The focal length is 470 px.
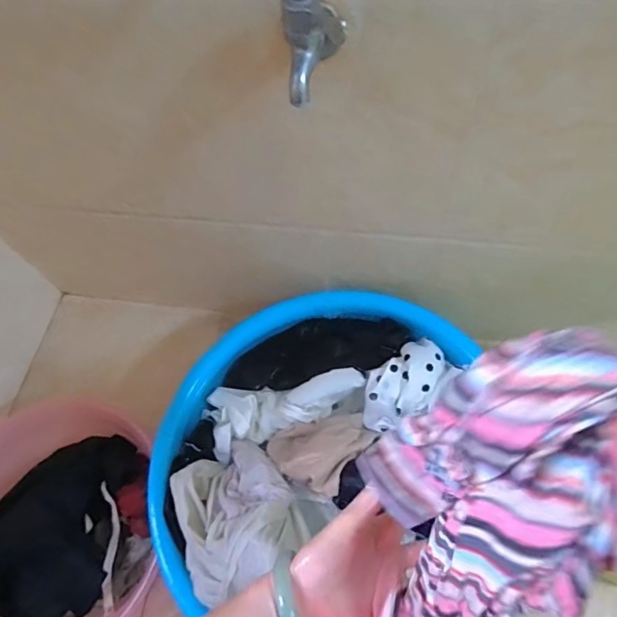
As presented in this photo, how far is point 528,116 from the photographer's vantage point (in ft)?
1.443

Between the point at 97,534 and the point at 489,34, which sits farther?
the point at 97,534

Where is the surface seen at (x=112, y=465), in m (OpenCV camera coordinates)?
(-0.297, 0.238, 0.709)

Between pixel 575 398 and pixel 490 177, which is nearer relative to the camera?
pixel 575 398

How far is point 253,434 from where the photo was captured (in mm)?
662

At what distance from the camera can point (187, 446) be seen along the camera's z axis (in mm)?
656

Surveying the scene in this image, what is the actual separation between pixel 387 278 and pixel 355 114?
0.267m

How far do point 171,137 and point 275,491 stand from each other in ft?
1.461

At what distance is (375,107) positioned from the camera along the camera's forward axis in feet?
1.486

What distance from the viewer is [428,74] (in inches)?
16.37

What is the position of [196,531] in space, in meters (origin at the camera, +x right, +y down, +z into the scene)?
(-0.131, 0.261, 0.544)

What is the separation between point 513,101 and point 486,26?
8.2 centimetres

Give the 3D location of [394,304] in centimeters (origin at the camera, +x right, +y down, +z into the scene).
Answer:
(12.9, -0.5, 69.3)

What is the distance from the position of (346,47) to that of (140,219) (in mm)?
407

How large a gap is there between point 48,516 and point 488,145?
75.5 centimetres

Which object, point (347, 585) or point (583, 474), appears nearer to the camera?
point (583, 474)

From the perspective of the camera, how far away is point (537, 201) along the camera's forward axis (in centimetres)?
51.6

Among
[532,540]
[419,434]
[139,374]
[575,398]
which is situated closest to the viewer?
[575,398]

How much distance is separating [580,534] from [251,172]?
0.495 metres

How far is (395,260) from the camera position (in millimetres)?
652

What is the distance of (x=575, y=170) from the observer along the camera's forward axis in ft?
1.562

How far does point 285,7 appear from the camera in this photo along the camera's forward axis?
0.339 m

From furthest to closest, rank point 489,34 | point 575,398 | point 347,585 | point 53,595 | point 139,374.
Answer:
1. point 139,374
2. point 53,595
3. point 489,34
4. point 347,585
5. point 575,398
